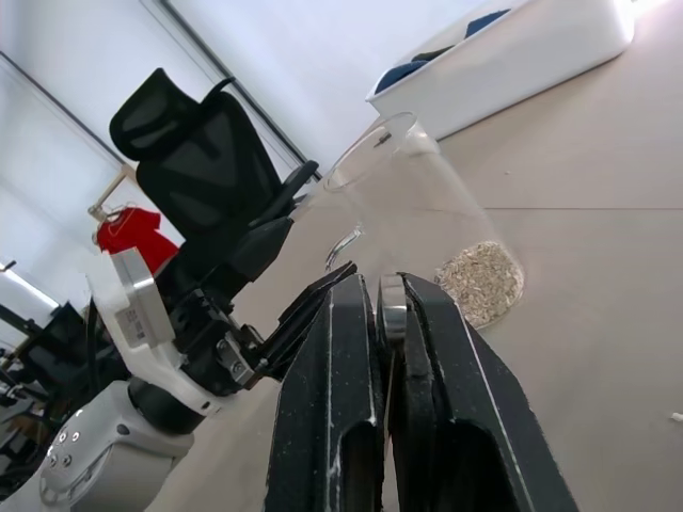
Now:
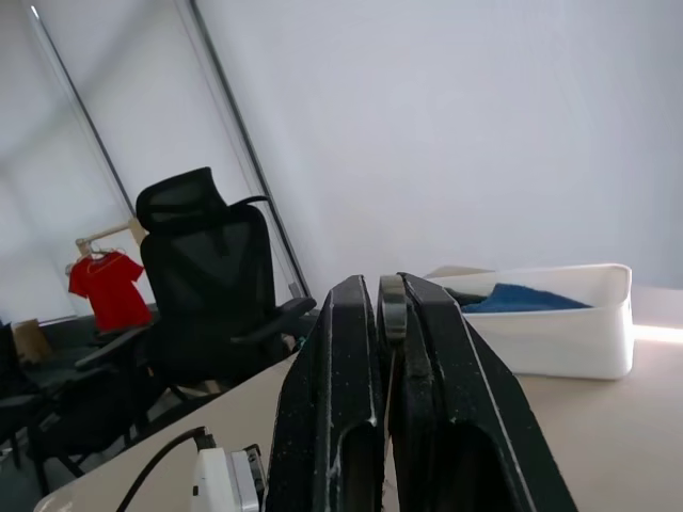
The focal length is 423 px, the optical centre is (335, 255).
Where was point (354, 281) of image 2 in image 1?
on the gripper
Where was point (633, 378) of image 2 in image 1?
[637, 45]
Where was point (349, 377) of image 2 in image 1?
on the gripper
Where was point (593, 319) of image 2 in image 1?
out of view
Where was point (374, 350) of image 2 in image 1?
on the gripper
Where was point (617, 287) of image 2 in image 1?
out of view
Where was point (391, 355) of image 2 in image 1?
on the gripper
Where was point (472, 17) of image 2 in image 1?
out of view
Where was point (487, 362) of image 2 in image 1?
on the gripper
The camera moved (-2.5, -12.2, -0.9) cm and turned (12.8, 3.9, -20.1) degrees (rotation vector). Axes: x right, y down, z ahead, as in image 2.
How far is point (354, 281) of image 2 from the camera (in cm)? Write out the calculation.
In image 1: it moves with the camera, so can't triangulate
Depth ≈ 9.2 cm
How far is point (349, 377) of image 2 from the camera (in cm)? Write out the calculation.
In image 1: it moves with the camera, so can't triangulate
Depth ≈ 6.2 cm
